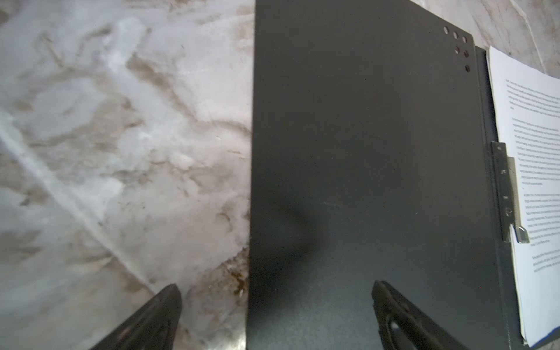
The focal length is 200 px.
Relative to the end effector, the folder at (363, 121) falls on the right.
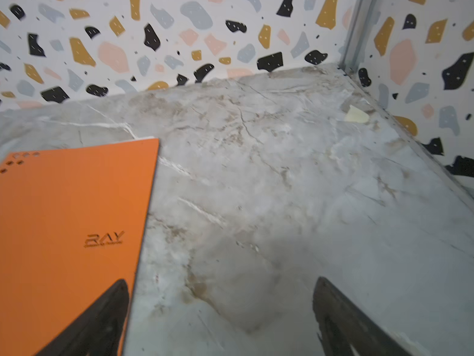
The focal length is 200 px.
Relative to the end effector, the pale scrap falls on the right.
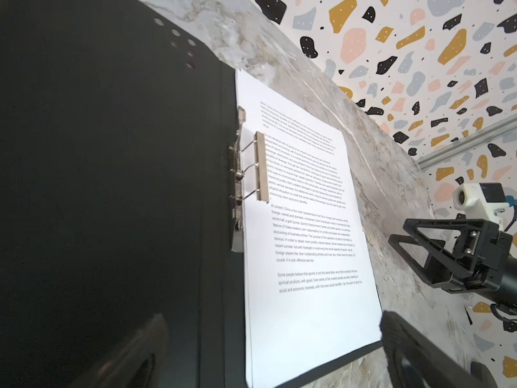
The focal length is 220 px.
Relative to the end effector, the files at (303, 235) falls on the right.
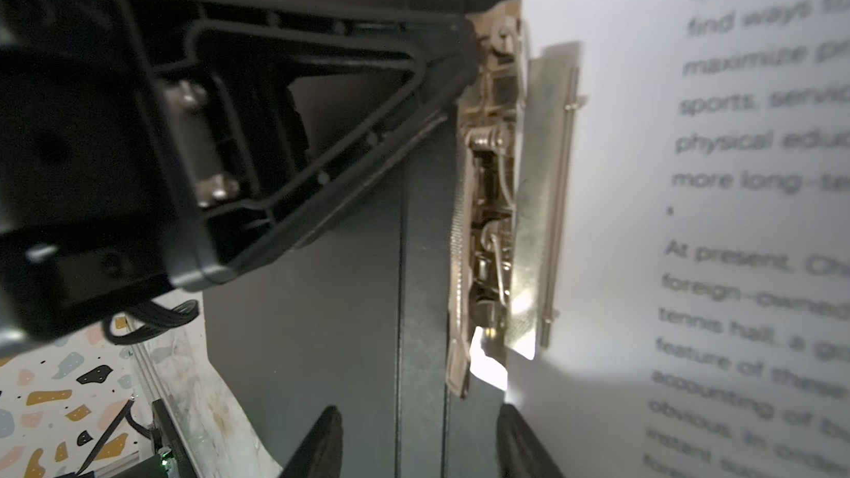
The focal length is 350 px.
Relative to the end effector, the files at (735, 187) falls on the right.
